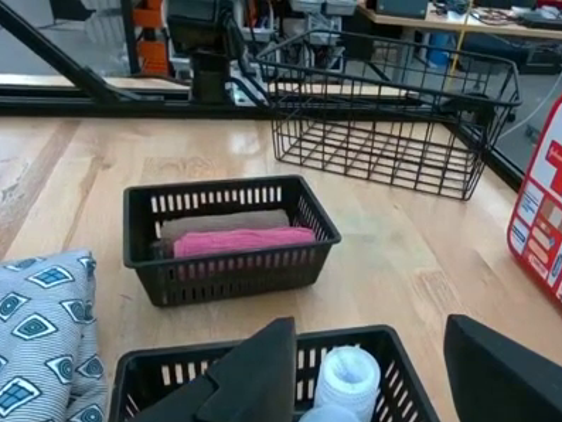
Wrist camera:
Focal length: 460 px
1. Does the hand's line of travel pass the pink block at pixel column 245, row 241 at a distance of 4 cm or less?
no
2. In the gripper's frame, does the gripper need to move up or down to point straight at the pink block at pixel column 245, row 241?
Move down.
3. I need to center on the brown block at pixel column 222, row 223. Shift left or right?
Left, no doubt.
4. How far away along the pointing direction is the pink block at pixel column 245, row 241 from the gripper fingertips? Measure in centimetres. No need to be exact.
24 cm or so.
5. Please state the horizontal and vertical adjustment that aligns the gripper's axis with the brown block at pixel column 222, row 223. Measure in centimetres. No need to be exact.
Go 10 cm left and 5 cm down.
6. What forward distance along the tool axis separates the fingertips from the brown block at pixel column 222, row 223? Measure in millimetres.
Around 280 mm forward.
